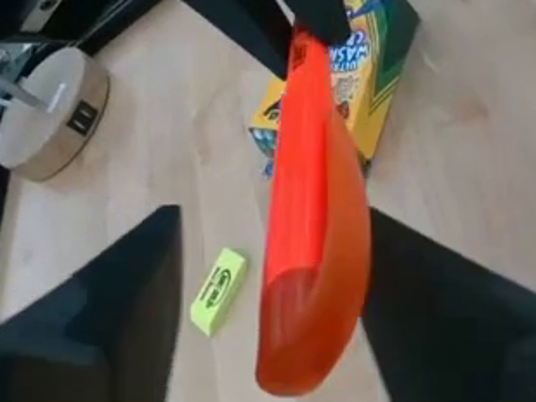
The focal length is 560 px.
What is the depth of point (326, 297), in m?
0.076
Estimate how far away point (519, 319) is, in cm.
6.3
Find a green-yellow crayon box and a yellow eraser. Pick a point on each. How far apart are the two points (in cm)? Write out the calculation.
Green-yellow crayon box: pixel (368, 59), depth ≈ 31.4 cm
Yellow eraser: pixel (221, 286), depth ≈ 33.0 cm
Offset in the image plane ≈ 15.5 cm
Depth offset = 33.0 - 31.4 = 1.6 cm
Total distance = √(offset in the image plane² + depth offset²) = √(15.5² + 1.6²) = 15.6 cm
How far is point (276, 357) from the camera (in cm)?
7.3
